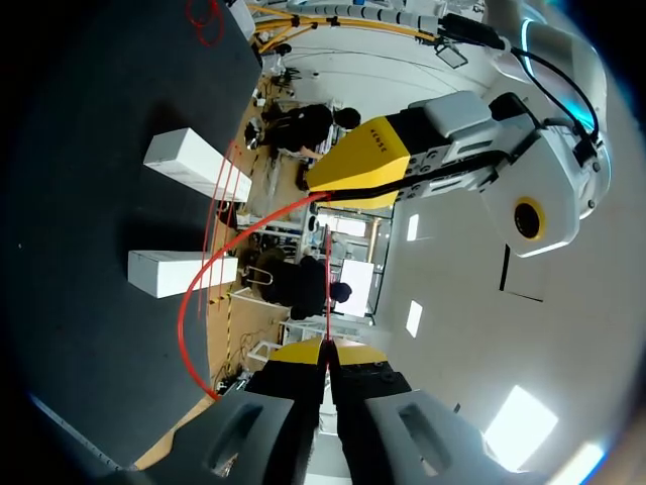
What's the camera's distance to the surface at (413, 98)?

It's 7.6 ft away.

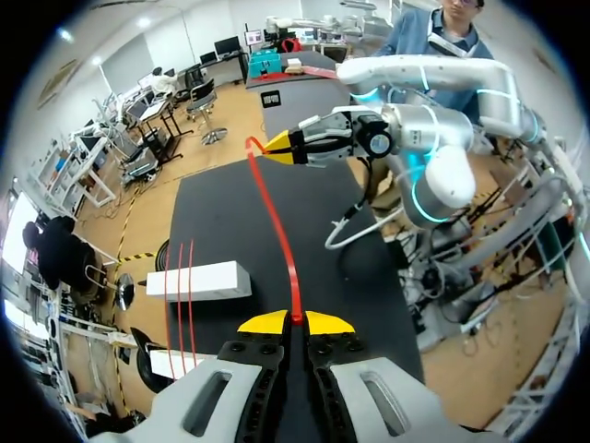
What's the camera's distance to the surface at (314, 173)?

It's 2.2 ft away.

